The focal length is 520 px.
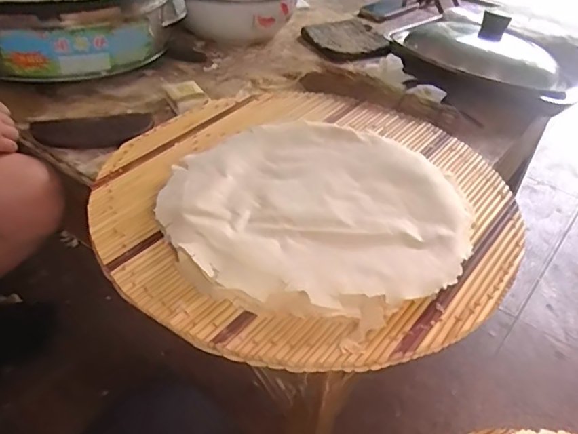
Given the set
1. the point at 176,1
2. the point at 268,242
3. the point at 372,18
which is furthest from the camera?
the point at 372,18

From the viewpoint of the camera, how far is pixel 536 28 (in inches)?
45.32

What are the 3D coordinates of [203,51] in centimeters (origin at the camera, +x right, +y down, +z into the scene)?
(-21.7, -41.9, 131.7)

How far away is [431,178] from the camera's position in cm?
66.7

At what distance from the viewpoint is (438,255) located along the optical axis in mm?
549

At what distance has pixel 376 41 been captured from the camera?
1271 mm

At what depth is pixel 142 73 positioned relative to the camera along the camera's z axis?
1.113 metres

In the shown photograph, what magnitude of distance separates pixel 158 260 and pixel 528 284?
1.019 m

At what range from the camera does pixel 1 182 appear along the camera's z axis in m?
0.751

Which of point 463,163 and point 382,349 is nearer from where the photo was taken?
point 382,349

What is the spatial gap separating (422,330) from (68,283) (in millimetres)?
1065

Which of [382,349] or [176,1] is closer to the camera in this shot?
[382,349]

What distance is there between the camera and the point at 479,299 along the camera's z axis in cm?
52.8

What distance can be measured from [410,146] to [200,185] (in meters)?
0.328

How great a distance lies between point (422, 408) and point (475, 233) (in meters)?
0.528

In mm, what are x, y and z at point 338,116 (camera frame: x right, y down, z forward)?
(83, -169, 880)

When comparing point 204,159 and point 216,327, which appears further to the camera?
point 204,159

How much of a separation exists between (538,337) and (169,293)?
3.079 feet

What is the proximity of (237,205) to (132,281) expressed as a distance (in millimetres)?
154

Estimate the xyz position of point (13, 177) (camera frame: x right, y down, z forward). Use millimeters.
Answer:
(-395, -57, 750)

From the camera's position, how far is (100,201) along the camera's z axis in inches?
26.51

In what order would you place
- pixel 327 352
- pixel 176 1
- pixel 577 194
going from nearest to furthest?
pixel 327 352 < pixel 176 1 < pixel 577 194

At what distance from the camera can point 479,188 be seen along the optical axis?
68.9 cm
